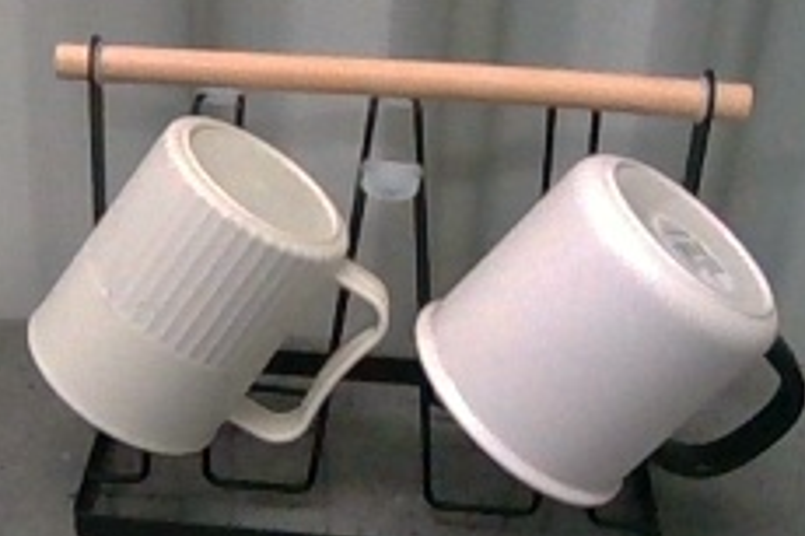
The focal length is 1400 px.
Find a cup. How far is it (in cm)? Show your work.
Location: (215, 250)
Edges: (111, 436), (314, 181)
Span in the image = √((314 - 111)² + (436 - 181)²) = 326 px
Real span ≈ 11.7 cm
Distance = focal length × real span / span in the image = 1400 × 11.7 / 326 = 50.2 cm
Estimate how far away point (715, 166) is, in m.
0.52
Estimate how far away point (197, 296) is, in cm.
46.7
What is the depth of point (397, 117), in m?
0.54
